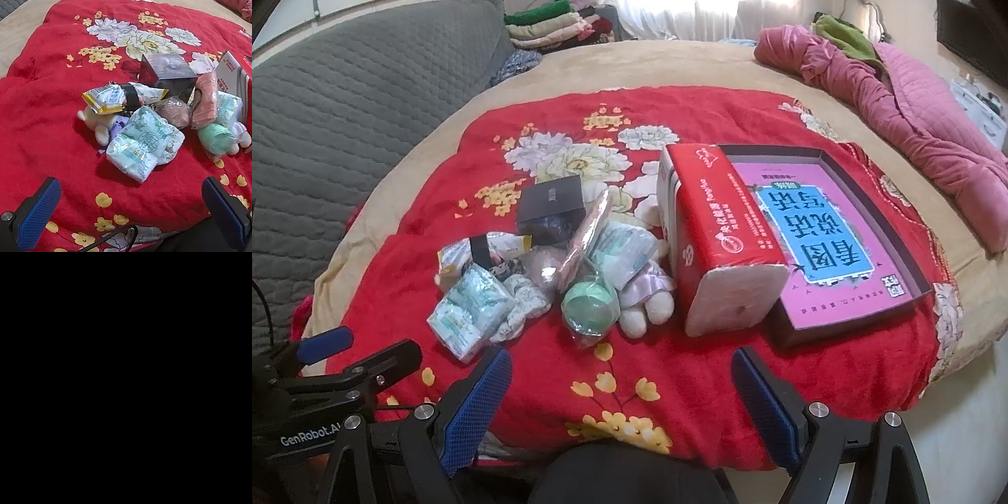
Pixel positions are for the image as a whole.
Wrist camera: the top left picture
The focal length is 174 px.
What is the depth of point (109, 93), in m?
0.220
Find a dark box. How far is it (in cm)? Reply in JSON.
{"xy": [169, 70], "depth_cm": 25.9}
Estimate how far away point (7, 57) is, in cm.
32.4
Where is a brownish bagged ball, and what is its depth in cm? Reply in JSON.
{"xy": [177, 112], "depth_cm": 24.4}
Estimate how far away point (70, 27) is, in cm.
41.0
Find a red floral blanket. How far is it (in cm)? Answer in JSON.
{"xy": [26, 134], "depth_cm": 22.8}
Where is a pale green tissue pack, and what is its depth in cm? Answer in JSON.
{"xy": [144, 144], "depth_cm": 20.0}
